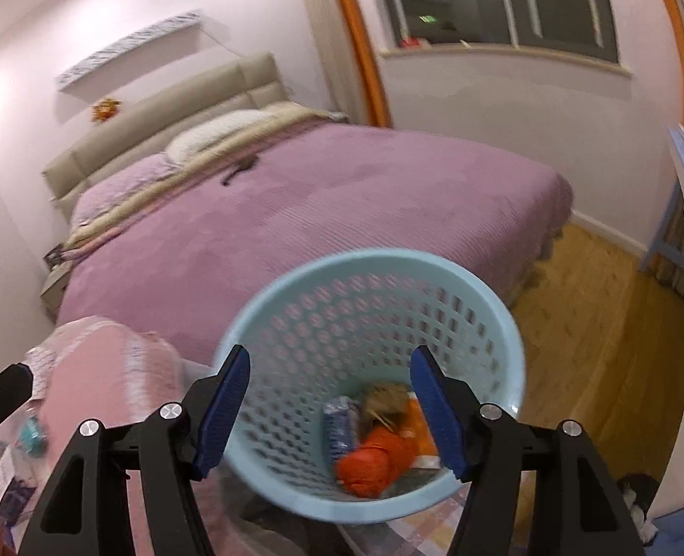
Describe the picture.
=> A two-fingered gripper is over a light blue perforated basket holding a few small items, in a bedroom with a large bed covered in purple and a wooden floor.
Say the depth of the surface at [204, 48]. (in centimeters)
=> 159 cm
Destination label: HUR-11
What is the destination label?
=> The destination label is HUR-11.
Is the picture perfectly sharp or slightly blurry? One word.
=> Blurry
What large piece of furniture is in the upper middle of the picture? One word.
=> Bed
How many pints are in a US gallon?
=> Eight pints
I need to know if the blue-and-white wrapper near [341, 426] is closer than 15 cm to the camera. Write 1 for yes and 0 for no.
=> 0
